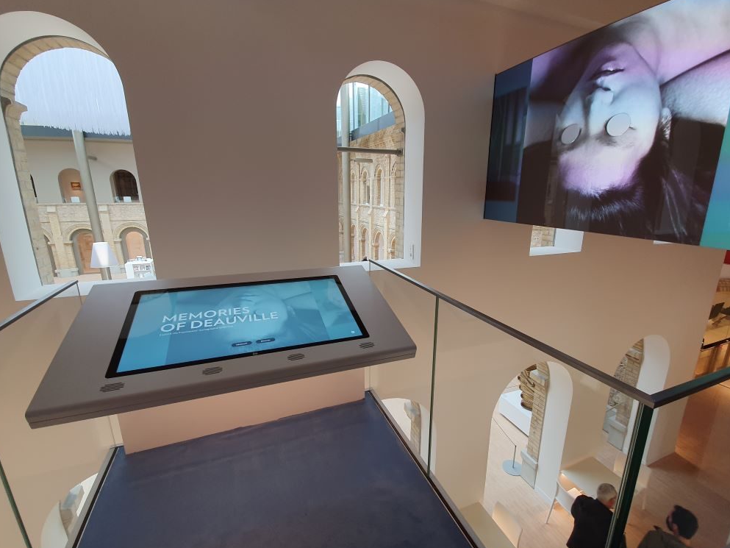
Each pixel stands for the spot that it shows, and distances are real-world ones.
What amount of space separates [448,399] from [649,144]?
9.26 ft

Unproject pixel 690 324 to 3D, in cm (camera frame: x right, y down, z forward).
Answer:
(507, 78, 539)

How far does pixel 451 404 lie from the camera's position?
3.86 meters

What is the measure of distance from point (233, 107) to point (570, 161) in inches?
93.7

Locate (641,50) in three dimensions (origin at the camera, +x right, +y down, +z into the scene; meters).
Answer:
(1.64, -1.32, 2.14)

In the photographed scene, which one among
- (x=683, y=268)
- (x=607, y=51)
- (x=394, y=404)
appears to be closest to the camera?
(x=607, y=51)

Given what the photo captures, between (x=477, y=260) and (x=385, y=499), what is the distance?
2345 mm

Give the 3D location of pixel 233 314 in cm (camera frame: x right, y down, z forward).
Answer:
(-61, 19, 175)

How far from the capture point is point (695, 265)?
5.10 metres

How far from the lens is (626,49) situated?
86.9 inches

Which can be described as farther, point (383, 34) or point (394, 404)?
point (394, 404)

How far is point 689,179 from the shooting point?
2.02 metres

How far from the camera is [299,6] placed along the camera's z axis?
2556 mm

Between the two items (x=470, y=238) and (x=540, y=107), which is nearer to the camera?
(x=540, y=107)

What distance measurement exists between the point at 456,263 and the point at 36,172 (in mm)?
15073

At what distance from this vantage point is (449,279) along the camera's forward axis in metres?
3.47

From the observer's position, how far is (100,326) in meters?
1.61

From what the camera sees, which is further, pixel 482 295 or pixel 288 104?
pixel 482 295

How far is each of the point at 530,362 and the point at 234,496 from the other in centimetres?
340

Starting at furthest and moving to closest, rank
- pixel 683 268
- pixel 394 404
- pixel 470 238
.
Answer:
pixel 394 404 → pixel 683 268 → pixel 470 238

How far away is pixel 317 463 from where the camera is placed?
2.23 metres

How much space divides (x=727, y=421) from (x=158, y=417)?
213 inches

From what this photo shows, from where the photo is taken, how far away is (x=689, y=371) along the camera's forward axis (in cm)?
563
